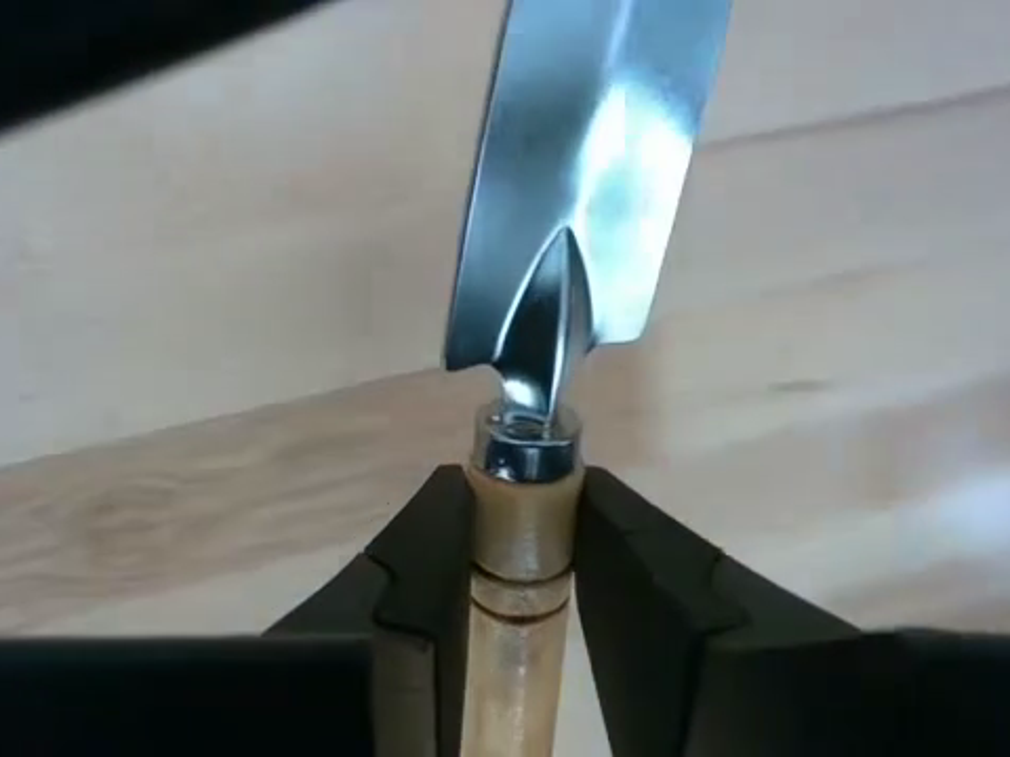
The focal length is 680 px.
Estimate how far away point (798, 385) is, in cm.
21.5
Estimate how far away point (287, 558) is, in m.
0.19
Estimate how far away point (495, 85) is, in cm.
8.4
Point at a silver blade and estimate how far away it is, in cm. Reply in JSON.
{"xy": [609, 62], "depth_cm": 8.2}
